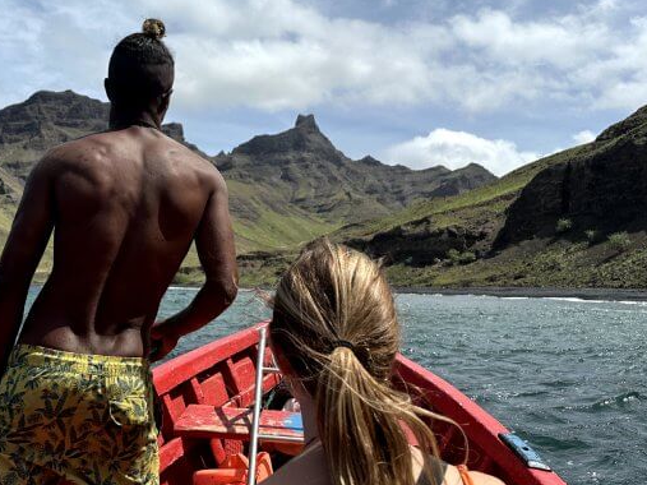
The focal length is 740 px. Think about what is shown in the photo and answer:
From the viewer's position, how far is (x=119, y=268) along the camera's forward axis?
323 centimetres

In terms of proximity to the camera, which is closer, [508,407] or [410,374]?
[410,374]

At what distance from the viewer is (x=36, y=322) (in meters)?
3.16

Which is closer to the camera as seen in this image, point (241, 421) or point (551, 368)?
point (241, 421)

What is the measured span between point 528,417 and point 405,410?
13.7 metres

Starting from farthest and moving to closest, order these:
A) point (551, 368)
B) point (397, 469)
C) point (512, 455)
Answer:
point (551, 368) > point (512, 455) > point (397, 469)

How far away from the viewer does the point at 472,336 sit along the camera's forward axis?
35.8 m

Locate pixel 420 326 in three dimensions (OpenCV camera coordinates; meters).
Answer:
(5.51, 4.79, 43.75)

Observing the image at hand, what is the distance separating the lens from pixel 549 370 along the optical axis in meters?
22.6

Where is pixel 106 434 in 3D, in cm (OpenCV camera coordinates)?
(-94, 83, 317)

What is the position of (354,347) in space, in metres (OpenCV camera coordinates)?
(0.08, 0.29, 2.05)

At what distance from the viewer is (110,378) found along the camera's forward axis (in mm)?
3168

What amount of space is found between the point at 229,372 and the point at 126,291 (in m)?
7.02

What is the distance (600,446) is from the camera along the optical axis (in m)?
12.9

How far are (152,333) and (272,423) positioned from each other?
346 cm

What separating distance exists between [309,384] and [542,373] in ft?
69.0

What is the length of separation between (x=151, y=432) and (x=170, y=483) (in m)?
3.84

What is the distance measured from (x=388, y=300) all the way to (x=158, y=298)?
1612mm

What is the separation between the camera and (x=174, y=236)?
3.38 m

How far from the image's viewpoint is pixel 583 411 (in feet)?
52.1

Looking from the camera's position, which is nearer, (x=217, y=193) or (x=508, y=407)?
(x=217, y=193)

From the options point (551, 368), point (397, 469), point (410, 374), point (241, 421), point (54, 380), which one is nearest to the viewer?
point (397, 469)

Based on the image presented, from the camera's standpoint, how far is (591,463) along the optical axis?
11.7 metres
